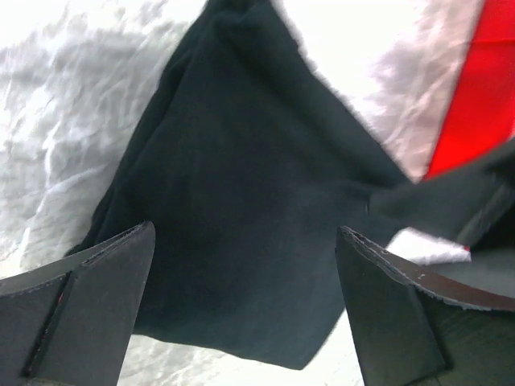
How much further along its pointing direction must the tool tip go to reach the level of the black cloth located at (247,164)? A rough figure will do.

3 in.

With a tolerance of 0.54 in, is the gripper pointed at the black cloth located at (247,164)? (Y/N)

N.

